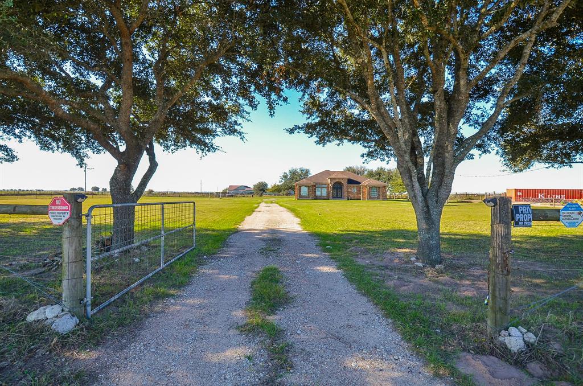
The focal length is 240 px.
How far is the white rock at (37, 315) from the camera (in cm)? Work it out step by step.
Edge pixels: (26, 321), (46, 306)
True span ~ 30.8 cm
Apparent span = sqrt((46 - 26)**2 + (321 - 306)**2) = 25 px
Distance = focal length * true span / apparent span = 240 * 30.8 / 25 = 295.7 cm
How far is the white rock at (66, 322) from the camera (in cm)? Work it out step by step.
Edge pixels: (55, 331), (75, 316)
True span ~ 30.1 cm
Apparent span = sqrt((75 - 55)**2 + (331 - 316)**2) = 25 px
Distance = focal length * true span / apparent span = 240 * 30.1 / 25 = 289.0 cm
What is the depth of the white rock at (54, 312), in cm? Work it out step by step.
Edge pixels: (45, 311), (62, 311)
True span ~ 21.8 cm
Apparent span = 62 - 45 = 17 px
Distance = focal length * true span / apparent span = 240 * 21.8 / 17 = 307.8 cm
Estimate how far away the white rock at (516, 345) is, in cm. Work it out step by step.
Edge pixels: (505, 344), (525, 344)
True span ~ 21.4 cm
Apparent span = 525 - 505 = 20 px
Distance = focal length * true span / apparent span = 240 * 21.4 / 20 = 256.8 cm
